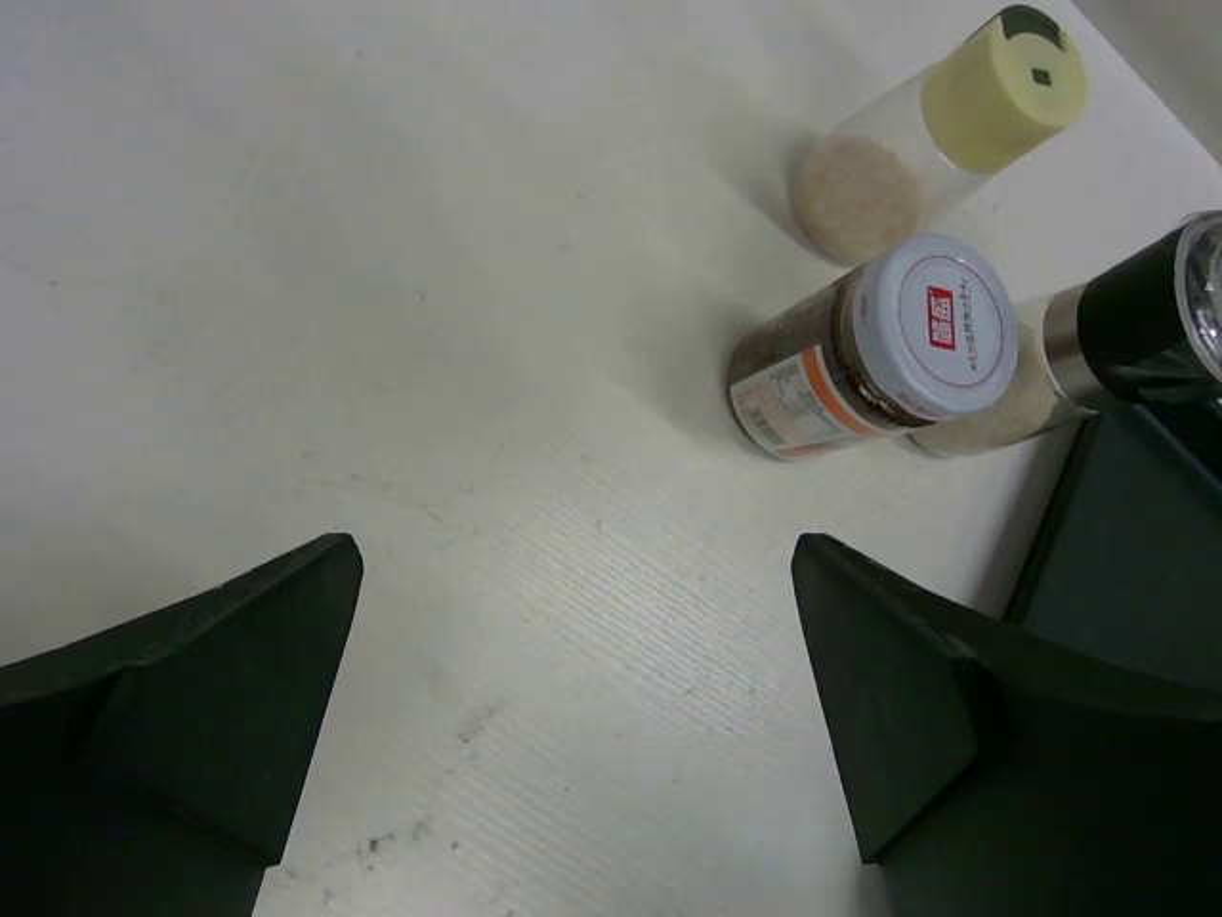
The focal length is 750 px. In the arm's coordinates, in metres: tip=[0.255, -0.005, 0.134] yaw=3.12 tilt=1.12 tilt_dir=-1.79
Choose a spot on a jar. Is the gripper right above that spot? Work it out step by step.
Jar: pixel (905, 344)
Going straight down, the gripper lands at: (448, 580)
Gap right in the picture ≈ 0.120 m
Gap up in the picture ≈ 0.071 m
Picture right, in the arm's axes = (cos(yaw), sin(yaw)) = (cos(3.12), sin(3.12)) = (-1.000, 0.022)
Picture up, in the arm's axes = (-sin(yaw), cos(yaw)) = (-0.022, -1.000)
Move = gap right · picture right + gap up · picture up = 0.120 · (-1.000, 0.022) + 0.071 · (-0.022, -1.000) = (-0.122, -0.068) m
Target = tip + move = (0.255, -0.005) + (-0.122, -0.068) = (0.133, -0.073) m
Distance to move = √((-0.122)² + (-0.068)²) = 0.140 m
Lined up (within 0.02 m)? 0.140 ≥ 0.02, so no
